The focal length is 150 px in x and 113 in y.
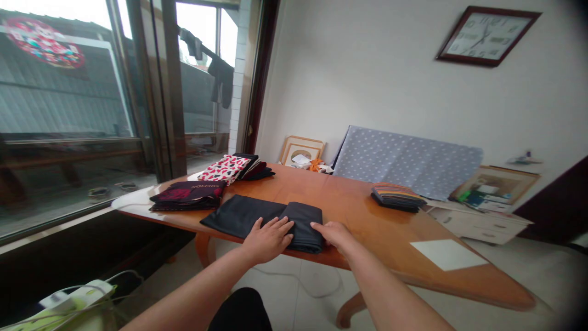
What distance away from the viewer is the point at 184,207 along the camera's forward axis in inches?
17.72

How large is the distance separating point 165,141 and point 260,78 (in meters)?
1.100

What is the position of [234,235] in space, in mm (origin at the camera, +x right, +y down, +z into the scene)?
(-160, 229, 387)

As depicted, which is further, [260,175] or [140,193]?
[260,175]

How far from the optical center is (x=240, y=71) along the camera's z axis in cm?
131.4

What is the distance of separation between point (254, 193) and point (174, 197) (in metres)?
0.263

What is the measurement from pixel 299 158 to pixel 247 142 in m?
0.616

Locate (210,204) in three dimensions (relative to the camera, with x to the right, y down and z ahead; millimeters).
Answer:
(-271, 149, 470)

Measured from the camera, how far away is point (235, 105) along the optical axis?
1.440 metres

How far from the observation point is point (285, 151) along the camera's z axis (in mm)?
1823

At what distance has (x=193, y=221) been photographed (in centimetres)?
42.1

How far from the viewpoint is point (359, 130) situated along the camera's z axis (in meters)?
1.435

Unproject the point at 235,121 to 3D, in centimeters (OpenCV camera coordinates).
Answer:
(-64.1, -68.2, 155.6)

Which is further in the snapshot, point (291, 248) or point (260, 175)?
point (260, 175)

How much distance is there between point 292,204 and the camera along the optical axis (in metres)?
0.536

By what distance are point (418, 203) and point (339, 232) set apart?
574mm

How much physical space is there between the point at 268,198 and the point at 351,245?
370 mm

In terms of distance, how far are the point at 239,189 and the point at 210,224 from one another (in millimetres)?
268

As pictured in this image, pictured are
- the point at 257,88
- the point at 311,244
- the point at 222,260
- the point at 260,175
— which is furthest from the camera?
the point at 257,88

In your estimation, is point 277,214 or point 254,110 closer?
point 277,214

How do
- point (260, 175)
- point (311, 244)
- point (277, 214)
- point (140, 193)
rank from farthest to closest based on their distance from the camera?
point (260, 175) → point (140, 193) → point (277, 214) → point (311, 244)

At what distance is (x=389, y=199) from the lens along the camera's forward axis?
27.38 inches

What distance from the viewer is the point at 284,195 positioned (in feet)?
2.119
